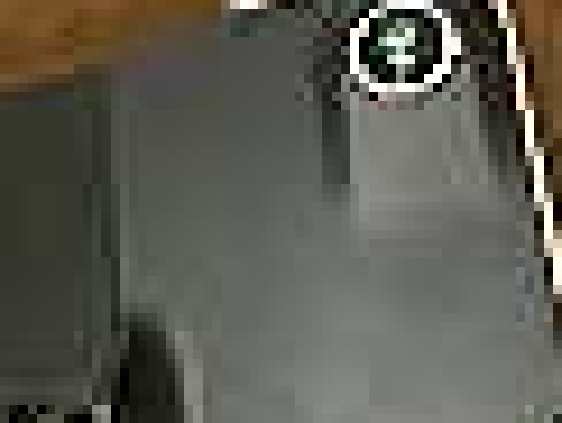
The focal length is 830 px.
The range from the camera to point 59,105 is 576 mm.
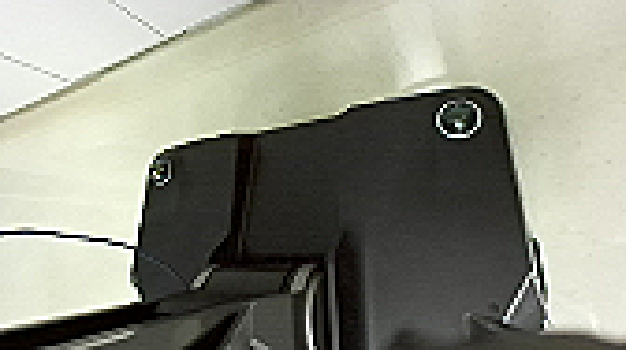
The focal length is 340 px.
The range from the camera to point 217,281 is 435 mm.
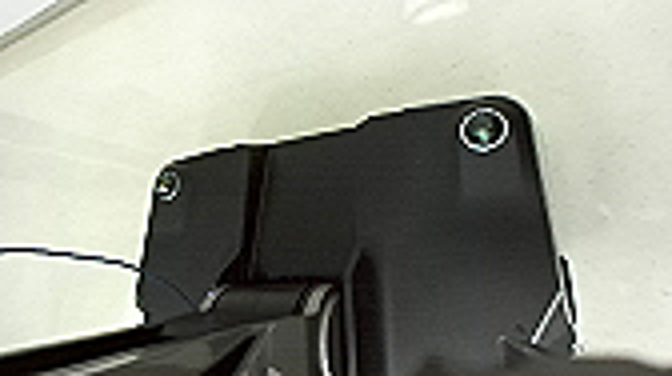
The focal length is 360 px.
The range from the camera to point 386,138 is 496 mm.
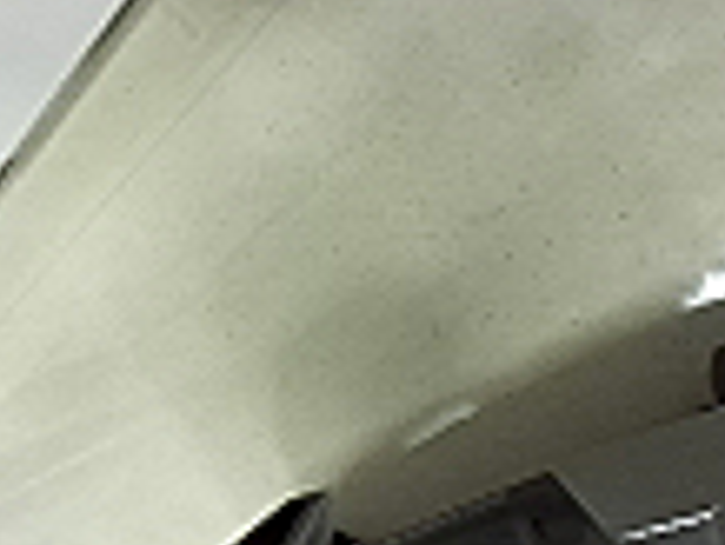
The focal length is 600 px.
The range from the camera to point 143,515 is 1036 mm.
